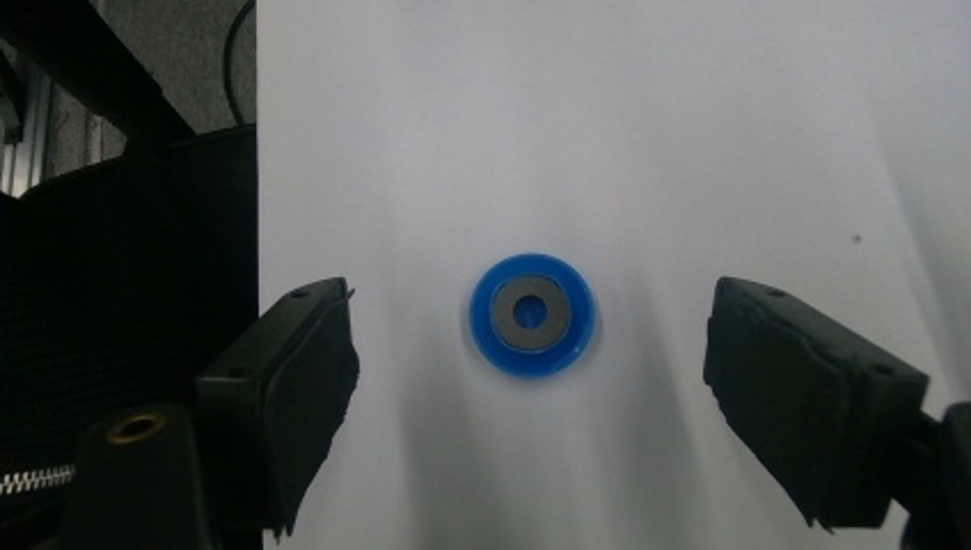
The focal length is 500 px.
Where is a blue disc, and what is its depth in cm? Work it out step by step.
Pixel: (530, 308)
Edges: (470, 316), (594, 316)
Span in pixels = 594 - 470 = 124 px
Actual span: about 2.9 cm
Depth = focal length * actual span / span in pixels = 500 * 2.9 / 124 = 11.7 cm
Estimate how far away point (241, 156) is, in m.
0.30
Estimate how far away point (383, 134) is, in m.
0.14
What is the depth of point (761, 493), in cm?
10.9
